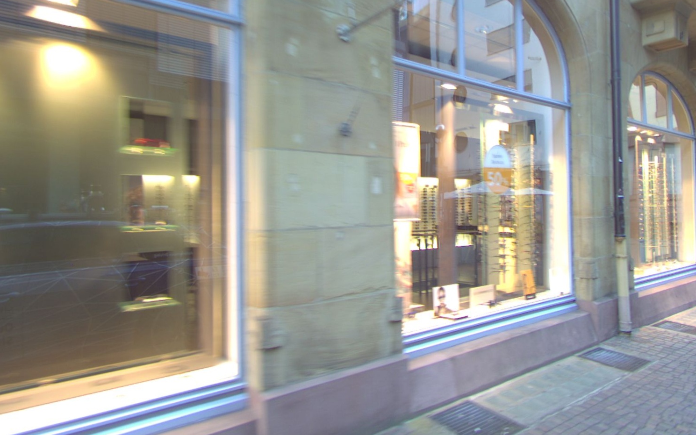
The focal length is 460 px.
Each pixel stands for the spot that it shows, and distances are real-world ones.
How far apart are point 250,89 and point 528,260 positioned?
12.5 ft

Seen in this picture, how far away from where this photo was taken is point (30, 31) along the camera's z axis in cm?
240

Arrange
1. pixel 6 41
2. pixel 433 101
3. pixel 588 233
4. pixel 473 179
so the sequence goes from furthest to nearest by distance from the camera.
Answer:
pixel 473 179
pixel 433 101
pixel 588 233
pixel 6 41

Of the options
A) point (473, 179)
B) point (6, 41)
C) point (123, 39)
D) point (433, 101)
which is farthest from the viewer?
point (473, 179)

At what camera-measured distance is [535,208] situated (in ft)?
17.5

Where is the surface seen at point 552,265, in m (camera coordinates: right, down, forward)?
(2.38, 0.53, 5.41)

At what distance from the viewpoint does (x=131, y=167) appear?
2.71m

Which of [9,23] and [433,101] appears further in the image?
[433,101]

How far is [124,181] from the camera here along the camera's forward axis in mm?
2687

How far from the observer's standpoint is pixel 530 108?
5056 mm

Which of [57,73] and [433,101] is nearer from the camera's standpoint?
[57,73]

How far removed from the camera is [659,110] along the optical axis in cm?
876

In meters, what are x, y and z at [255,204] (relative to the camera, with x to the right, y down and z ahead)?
(-0.53, -0.07, 2.68)

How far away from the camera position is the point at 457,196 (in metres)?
4.31

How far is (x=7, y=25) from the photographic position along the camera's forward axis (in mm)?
2324

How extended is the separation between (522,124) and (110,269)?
6406 millimetres

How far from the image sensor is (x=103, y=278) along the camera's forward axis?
7351mm

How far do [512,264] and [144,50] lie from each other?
4.93 metres

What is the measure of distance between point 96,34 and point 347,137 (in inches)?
60.5

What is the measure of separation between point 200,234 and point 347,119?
1128mm

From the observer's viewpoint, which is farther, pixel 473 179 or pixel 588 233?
pixel 473 179

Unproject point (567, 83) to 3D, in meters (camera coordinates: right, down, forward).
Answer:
(2.46, -1.44, 5.11)

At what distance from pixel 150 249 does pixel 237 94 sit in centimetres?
101
